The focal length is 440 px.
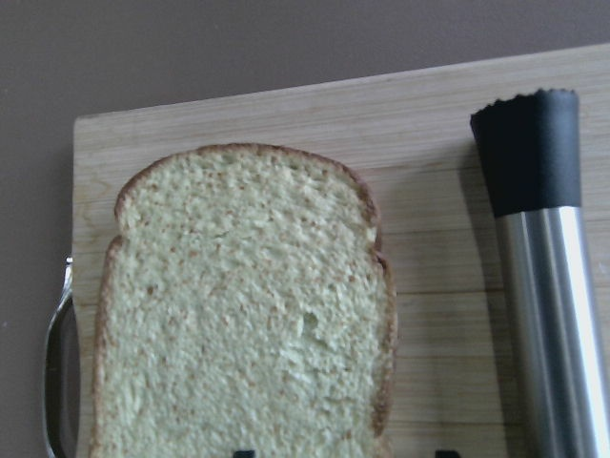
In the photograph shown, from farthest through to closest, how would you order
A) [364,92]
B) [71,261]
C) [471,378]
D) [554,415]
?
[71,261]
[364,92]
[471,378]
[554,415]

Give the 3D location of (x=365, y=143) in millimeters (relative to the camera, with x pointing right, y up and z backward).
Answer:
(23, 33, -171)

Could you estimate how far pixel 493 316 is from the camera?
154mm

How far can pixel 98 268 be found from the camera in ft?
0.623

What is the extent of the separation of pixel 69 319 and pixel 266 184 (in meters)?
0.122

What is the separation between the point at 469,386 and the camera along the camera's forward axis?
6.01 inches

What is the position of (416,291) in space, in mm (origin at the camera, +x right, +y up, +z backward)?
(40, -23, -160)

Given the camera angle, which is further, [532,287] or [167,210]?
[167,210]

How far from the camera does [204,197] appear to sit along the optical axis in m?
0.162

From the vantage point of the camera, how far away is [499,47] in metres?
0.181

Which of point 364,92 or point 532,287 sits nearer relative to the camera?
point 532,287

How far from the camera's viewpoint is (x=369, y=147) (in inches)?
6.72

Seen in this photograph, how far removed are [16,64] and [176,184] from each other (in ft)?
0.479

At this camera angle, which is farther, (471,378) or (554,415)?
(471,378)

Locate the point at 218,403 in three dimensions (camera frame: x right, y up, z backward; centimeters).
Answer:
(-3.0, -6.1, -15.3)

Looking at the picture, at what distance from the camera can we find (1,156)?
23.1 centimetres

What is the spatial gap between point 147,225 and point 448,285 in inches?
4.45

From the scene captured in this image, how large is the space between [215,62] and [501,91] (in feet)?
0.417

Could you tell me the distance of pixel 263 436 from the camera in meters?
0.149

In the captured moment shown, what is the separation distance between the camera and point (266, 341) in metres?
0.151

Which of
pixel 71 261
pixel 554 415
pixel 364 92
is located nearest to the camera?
pixel 554 415

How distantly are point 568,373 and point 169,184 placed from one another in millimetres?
146

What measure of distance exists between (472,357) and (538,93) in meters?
0.089
